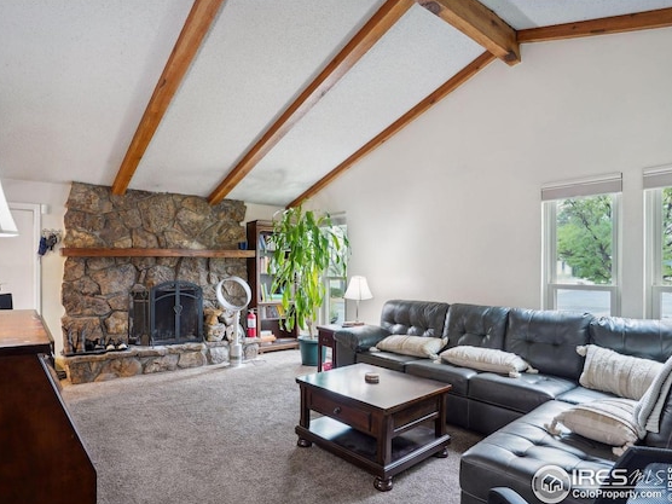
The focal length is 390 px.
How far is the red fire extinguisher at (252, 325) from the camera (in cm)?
539.1
